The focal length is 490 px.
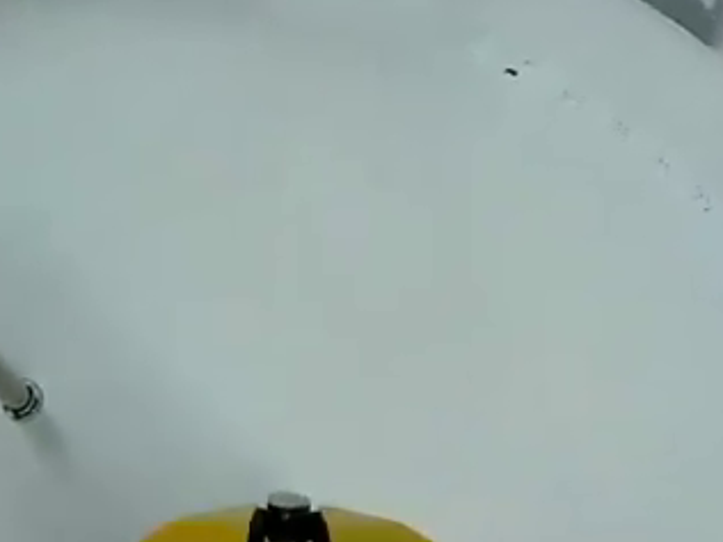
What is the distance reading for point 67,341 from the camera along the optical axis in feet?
0.536

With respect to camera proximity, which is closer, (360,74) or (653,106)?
(360,74)

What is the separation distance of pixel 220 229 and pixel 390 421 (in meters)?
0.113

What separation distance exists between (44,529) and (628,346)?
0.264m

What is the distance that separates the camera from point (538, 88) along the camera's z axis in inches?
14.88

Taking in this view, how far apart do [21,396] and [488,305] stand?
194mm

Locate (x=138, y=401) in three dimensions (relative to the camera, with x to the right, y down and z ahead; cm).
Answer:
(-7.9, 4.6, 15.6)

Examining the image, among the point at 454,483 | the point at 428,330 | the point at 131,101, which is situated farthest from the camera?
the point at 131,101

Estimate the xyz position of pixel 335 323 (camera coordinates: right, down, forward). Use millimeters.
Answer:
(-10, 21, 193)

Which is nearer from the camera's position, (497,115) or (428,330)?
(428,330)

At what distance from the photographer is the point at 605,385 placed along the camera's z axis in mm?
201

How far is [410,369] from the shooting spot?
0.187 m

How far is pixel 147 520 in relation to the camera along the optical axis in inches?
5.14

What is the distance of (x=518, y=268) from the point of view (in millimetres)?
233

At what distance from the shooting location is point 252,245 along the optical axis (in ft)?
0.690

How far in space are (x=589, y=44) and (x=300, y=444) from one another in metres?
0.564

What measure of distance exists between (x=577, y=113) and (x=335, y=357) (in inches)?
12.36

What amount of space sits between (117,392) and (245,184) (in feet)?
0.400

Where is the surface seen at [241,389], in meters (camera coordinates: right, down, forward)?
(-0.043, 0.043, 0.167)

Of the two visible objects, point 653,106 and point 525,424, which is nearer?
point 525,424

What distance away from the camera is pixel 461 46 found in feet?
1.290

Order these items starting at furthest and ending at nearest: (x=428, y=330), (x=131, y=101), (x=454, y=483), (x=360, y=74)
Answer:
(x=360, y=74) > (x=131, y=101) > (x=428, y=330) > (x=454, y=483)

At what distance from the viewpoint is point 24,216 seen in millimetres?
198
